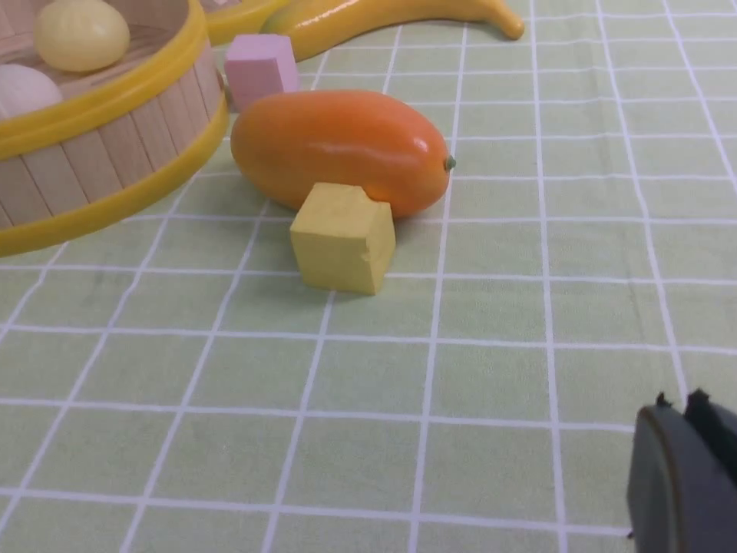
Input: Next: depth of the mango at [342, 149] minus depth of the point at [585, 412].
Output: by 0.062 metres
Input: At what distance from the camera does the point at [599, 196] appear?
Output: Around 0.354 metres.
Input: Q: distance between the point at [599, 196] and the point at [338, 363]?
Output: Close to 0.164 metres.
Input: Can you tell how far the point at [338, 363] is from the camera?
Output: The point at [338, 363] sits about 0.294 metres away.
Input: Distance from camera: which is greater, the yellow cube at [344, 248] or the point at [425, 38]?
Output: Farther: the point at [425, 38]
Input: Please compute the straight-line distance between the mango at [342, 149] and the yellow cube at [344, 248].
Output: Straight line: 0.050 metres.
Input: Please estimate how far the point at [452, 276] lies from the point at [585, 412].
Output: Close to 0.093 metres.
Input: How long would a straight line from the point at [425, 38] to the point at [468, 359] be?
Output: My estimate is 0.300 metres.
